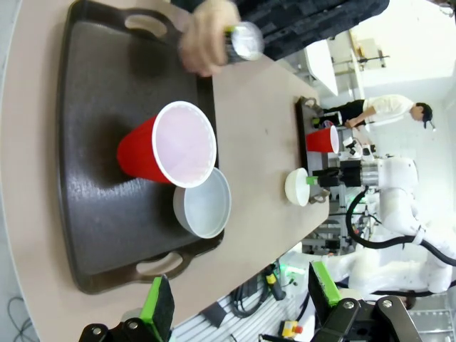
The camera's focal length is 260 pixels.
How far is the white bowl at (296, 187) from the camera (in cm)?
79.5
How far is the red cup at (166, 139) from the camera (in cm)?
33.7
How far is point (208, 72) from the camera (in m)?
0.37
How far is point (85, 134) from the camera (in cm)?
30.7
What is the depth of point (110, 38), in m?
0.33
